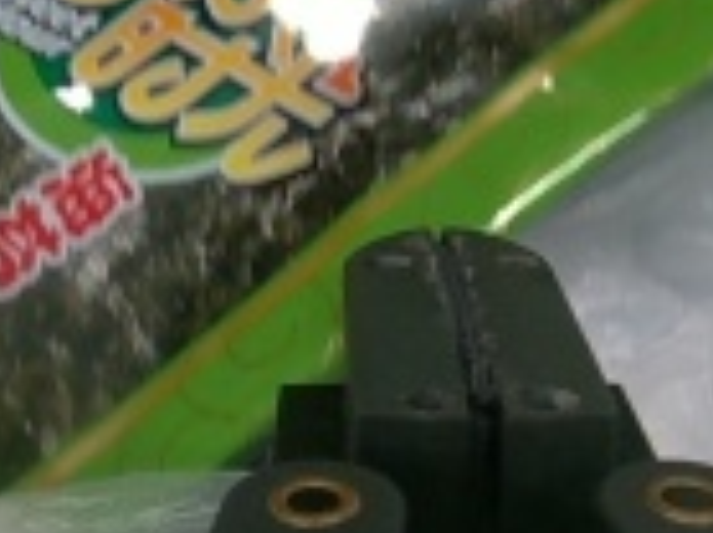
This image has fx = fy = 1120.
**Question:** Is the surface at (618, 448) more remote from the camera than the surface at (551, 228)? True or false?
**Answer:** False

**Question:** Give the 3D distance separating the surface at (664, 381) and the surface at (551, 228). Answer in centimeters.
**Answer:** 2.1 cm

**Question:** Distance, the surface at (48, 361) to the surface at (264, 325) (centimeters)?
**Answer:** 2.6 cm

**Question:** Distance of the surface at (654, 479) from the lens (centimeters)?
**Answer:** 7.4 cm

